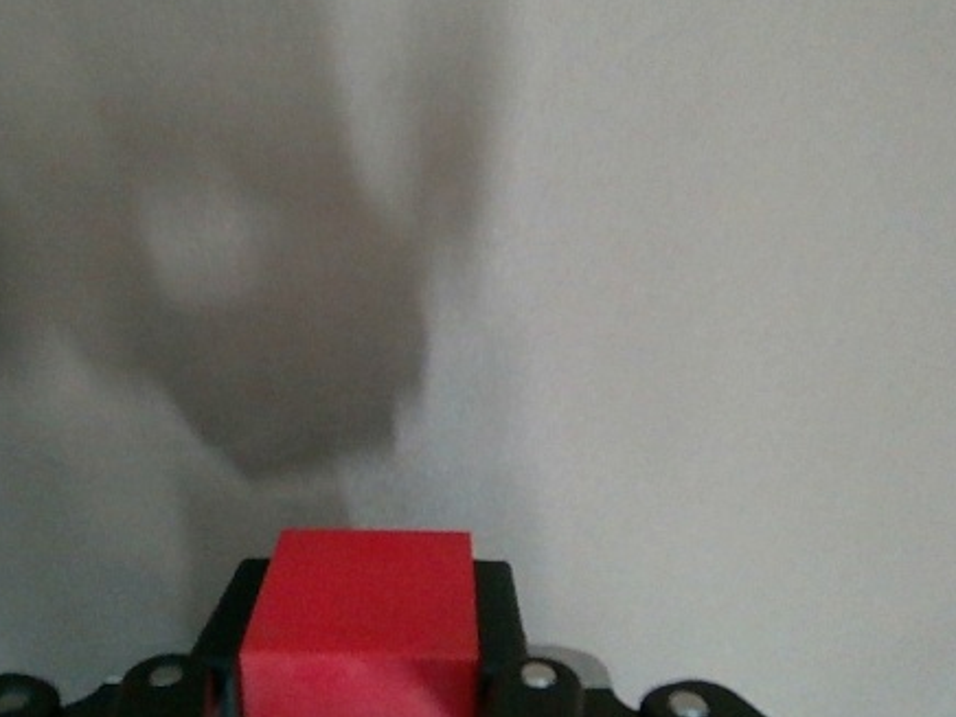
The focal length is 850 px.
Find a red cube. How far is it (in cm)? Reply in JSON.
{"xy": [362, 685], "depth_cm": 11.5}
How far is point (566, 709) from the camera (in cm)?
11.0
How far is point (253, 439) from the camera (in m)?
0.191
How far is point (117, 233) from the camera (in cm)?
16.5
